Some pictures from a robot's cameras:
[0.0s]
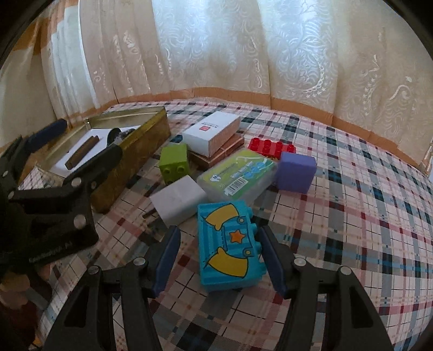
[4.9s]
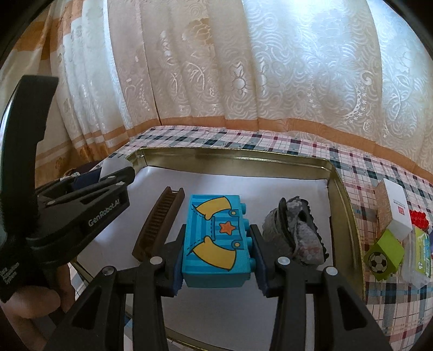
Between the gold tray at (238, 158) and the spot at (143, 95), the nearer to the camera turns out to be the gold tray at (238, 158).
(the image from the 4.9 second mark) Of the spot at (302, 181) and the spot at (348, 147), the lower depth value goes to the spot at (302, 181).
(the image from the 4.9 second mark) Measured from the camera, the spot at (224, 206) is 0.12 m away.
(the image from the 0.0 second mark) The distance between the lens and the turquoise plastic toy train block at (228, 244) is 0.11 m.
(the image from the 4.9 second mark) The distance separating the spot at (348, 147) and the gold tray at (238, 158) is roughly 0.27 m.
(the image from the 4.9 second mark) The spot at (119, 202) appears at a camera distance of 0.10 m.
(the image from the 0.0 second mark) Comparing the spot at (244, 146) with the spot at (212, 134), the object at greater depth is the spot at (244, 146).
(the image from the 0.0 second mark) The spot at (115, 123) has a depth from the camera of 0.31 m.
